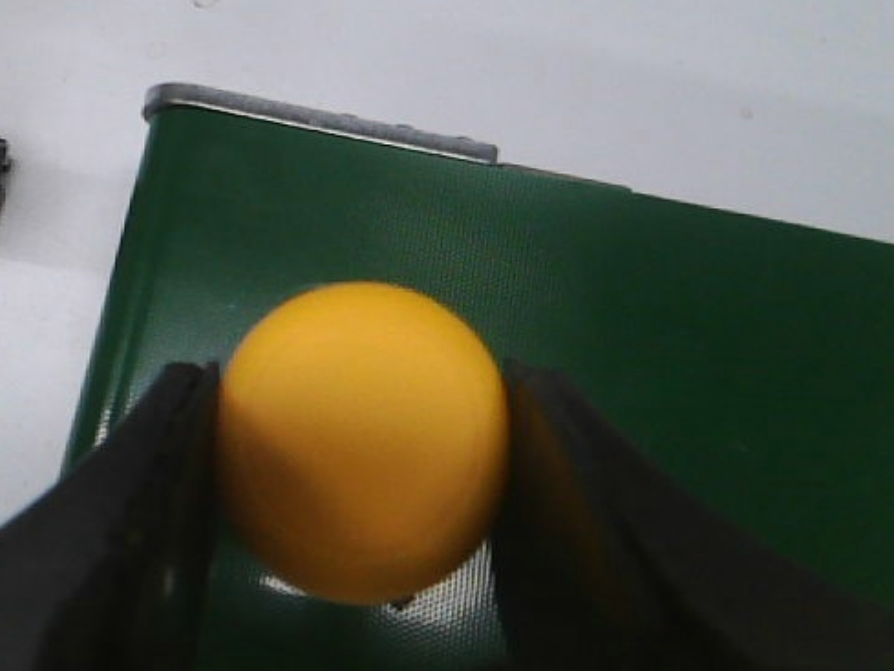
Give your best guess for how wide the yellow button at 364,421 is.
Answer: That'd be about 0.037 m.
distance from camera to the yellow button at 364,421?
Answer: Depth: 0.114 m.
